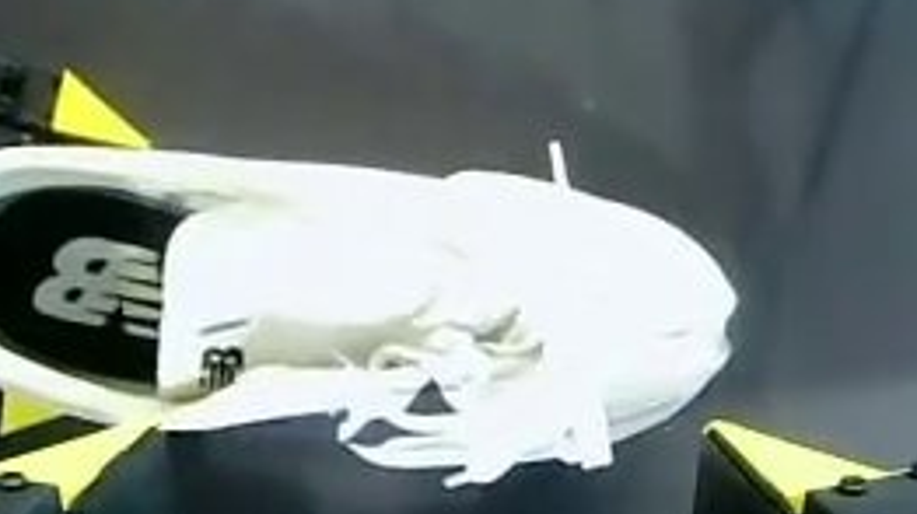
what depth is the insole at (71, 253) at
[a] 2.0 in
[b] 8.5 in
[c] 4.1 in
[b]
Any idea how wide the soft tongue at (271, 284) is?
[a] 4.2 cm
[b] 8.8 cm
[a]
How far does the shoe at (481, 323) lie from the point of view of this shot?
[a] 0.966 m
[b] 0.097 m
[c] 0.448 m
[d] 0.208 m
[d]
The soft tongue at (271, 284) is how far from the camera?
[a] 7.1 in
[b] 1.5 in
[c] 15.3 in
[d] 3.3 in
[a]
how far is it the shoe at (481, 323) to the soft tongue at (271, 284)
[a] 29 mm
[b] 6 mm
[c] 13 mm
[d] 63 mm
[d]
